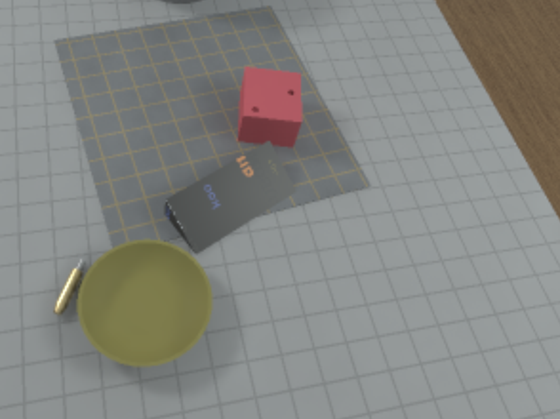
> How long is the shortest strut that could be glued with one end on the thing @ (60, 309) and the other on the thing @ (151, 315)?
1.3 centimetres
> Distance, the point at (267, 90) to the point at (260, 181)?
9.2 centimetres
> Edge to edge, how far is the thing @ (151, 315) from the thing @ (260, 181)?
2.0 centimetres
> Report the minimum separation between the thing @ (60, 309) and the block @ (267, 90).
18.8 centimetres
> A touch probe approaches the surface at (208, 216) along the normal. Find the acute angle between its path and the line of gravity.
29°
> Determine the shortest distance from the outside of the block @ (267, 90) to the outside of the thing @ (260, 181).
1.4 centimetres
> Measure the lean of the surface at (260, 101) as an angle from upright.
89°
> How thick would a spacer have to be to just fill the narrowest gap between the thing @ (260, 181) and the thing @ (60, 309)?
8.0 centimetres
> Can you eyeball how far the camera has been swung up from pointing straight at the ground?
32°
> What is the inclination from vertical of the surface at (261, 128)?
0°
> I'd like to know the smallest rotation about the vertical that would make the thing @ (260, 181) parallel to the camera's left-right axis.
40°
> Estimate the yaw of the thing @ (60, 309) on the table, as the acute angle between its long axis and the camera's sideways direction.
76°
